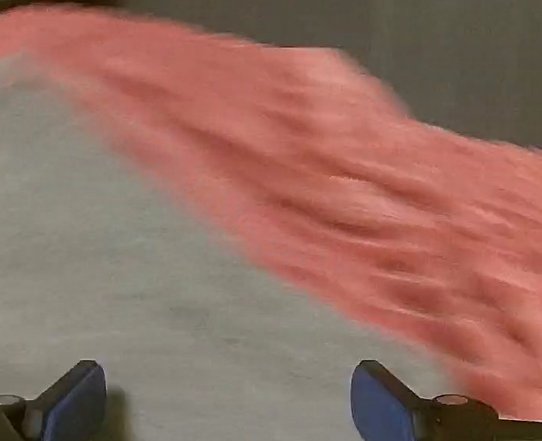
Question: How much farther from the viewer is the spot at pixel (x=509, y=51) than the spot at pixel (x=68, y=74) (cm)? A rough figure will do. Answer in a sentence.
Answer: How much farther the spot at pixel (x=509, y=51) is than the spot at pixel (x=68, y=74) from the camera: 54 centimeters.

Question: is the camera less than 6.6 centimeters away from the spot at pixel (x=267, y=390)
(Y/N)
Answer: N

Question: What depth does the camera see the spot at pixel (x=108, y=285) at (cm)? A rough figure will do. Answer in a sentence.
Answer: The spot at pixel (x=108, y=285) is at a depth of 18 centimeters.

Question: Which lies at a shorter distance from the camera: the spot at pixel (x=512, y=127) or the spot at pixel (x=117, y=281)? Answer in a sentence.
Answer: Of the spot at pixel (x=512, y=127) and the spot at pixel (x=117, y=281), the camera is closer to the spot at pixel (x=117, y=281).

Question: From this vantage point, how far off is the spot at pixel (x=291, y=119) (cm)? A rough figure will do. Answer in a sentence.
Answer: Relative to the camera, the spot at pixel (x=291, y=119) sits at a depth of 28 centimeters.

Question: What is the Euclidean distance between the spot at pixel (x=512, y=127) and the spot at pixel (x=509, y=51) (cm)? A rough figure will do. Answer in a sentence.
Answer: The 3D distance between the spot at pixel (x=512, y=127) and the spot at pixel (x=509, y=51) comes to 13 centimeters.

